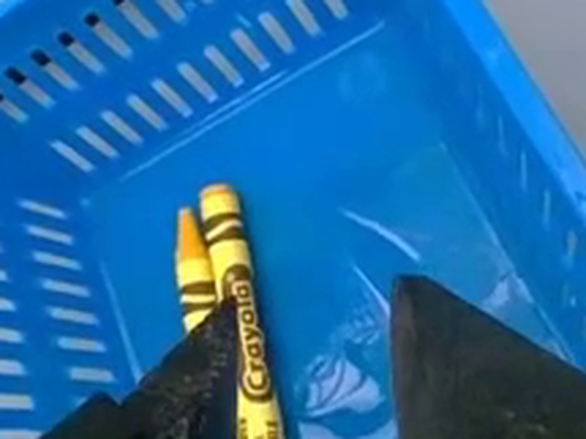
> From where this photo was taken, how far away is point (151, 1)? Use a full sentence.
The z-distance from the camera to point (151, 1) is 17.7 centimeters.
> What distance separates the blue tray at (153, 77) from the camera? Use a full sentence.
The distance from the camera to the blue tray at (153, 77) is 19.4 centimeters.
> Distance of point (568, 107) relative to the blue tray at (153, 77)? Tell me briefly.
Straight-line distance, the blue tray at (153, 77) to point (568, 107): 8.8 centimeters.
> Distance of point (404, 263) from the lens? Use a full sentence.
The range from the camera to point (404, 263) is 18.4 centimeters.
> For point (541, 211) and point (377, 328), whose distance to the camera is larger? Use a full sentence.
Comparing point (541, 211) with point (377, 328), the object at greater depth is point (377, 328).
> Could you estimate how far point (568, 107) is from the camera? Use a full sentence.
From the lens, point (568, 107) is about 18.4 centimeters away.
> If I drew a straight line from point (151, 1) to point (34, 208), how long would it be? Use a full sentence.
Between point (151, 1) and point (34, 208), the distance is 5.9 centimeters.
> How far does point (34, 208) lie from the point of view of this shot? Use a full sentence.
From where the picture was taken, point (34, 208) is about 20.3 centimeters away.
